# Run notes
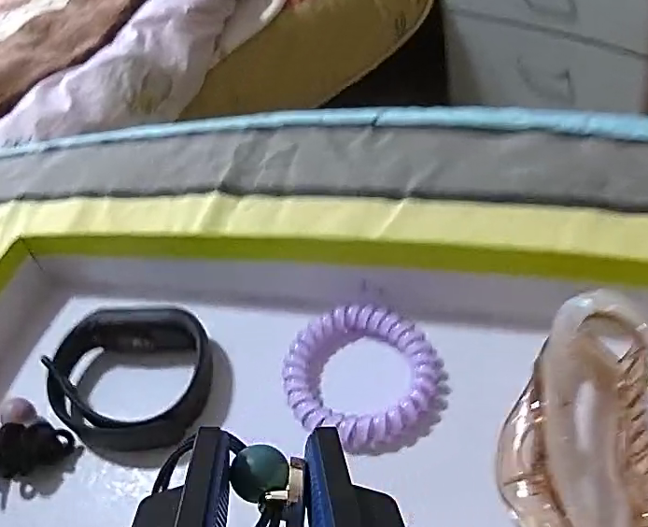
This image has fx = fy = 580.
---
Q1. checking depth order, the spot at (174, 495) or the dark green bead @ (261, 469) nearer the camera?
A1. Going with the spot at (174, 495).

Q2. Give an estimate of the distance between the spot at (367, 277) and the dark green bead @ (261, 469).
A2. Looks like 9.9 cm.

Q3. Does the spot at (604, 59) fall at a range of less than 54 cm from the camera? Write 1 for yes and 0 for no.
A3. 0

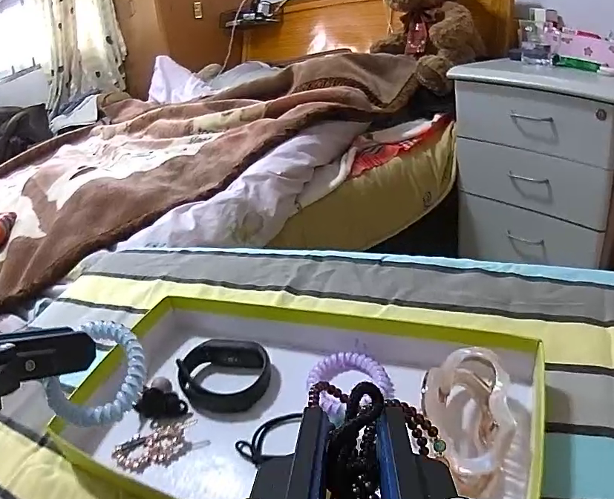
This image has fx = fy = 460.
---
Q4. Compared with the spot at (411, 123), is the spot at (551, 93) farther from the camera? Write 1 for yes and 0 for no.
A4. 0

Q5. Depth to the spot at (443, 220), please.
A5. Roughly 117.0 cm from the viewpoint.

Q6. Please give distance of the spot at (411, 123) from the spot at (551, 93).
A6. My estimate is 37.3 cm.

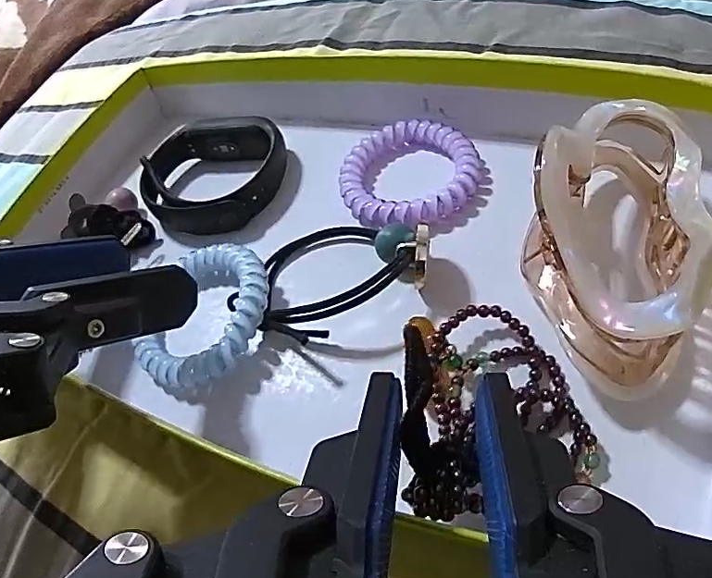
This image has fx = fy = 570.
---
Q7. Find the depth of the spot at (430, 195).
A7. I'd say 19.6 cm.

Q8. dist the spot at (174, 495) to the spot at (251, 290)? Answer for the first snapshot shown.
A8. I'd say 13.0 cm.

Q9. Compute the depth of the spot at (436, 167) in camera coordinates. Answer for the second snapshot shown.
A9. About 103.6 cm from the camera.

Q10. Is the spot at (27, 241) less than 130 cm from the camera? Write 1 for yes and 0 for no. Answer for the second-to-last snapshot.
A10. 1

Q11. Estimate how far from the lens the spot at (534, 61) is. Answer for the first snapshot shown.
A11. 88.2 cm or so.

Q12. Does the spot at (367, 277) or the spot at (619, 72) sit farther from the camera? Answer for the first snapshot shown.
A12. Probably the spot at (619, 72).

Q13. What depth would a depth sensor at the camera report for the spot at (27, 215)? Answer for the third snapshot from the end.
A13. The depth is 30.2 cm.

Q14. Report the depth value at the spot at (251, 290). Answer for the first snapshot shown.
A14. The spot at (251, 290) sits about 21.8 cm away.

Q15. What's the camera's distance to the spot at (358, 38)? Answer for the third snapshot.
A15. The camera is 28.4 cm from the spot at (358, 38).

